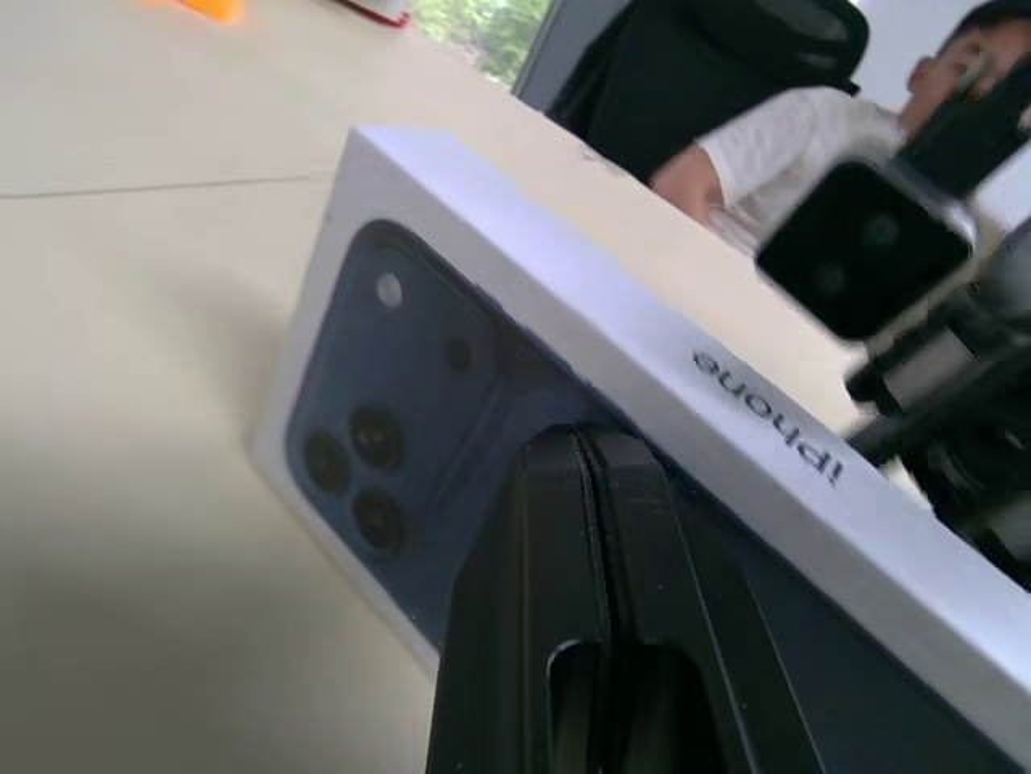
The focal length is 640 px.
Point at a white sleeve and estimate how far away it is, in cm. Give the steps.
Pixel: (753, 149)
Opposite edges: (717, 170), (816, 115)
Size in pixels = √((816 - 717)² + (170 - 115)²) = 113 px
Physical size ≈ 17.6 cm
Distance = focal length · physical size / size in pixels = 640 · 17.6 / 113 = 99.7 cm
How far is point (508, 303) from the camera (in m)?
0.107
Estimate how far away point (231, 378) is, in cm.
17.8
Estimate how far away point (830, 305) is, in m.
0.168
